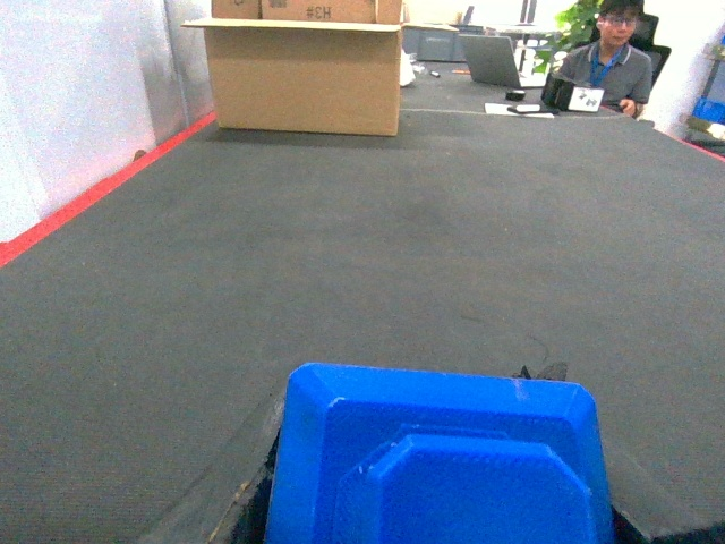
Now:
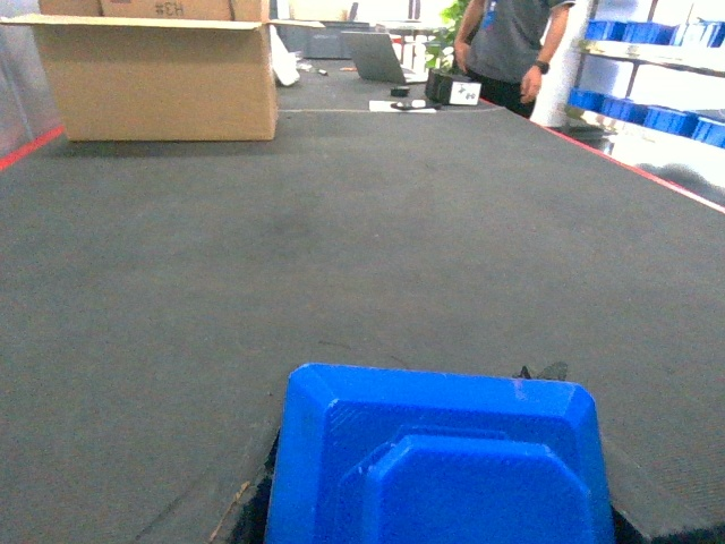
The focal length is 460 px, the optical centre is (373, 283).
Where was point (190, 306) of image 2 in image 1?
[343, 274]
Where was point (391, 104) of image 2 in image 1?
[507, 108]
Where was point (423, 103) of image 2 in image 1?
[539, 108]
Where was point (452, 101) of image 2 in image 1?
[571, 107]
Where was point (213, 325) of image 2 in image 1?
[365, 292]
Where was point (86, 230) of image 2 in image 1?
[245, 204]
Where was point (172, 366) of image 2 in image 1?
[334, 321]
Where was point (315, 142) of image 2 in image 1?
[436, 139]
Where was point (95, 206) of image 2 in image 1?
[249, 184]
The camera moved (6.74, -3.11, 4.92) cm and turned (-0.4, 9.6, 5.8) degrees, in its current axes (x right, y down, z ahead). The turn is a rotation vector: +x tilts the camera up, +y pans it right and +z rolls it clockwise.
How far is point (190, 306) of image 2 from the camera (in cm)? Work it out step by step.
Match in image 1: (343, 274)
Lens distortion: small
Corrected for the turn = (343, 274) rotated by (0.4, -9.6, -5.8) degrees = (263, 278)
Shift in x = 263 - 190 = 73 px
Pixels from centre = 263 - 373 = -110 px
Depth = (focal length × move right - pixels from centre × move ahead) / shift = (460 × 6.74 - (-110) × 4.92) / 73 = (3100.4 - (-541.2)) / 73 = 3641.6 / 73 = 49.9 cm
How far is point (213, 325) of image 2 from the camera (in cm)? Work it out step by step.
Match in image 1: (365, 292)
Lens distortion: small
Corrected for the turn = (365, 292) rotated by (0.4, -9.6, -5.8) degrees = (288, 294)
Shift in x = 288 - 213 = 75 px
Pixels from centre = 288 - 373 = -85 px
Depth = (focal length × move right - pixels from centre × move ahead) / shift = (460 × 6.74 - (-85) × 4.92) / 75 = (3100.4 - (-418.2)) / 75 = 3518.6 / 75 = 46.9 cm
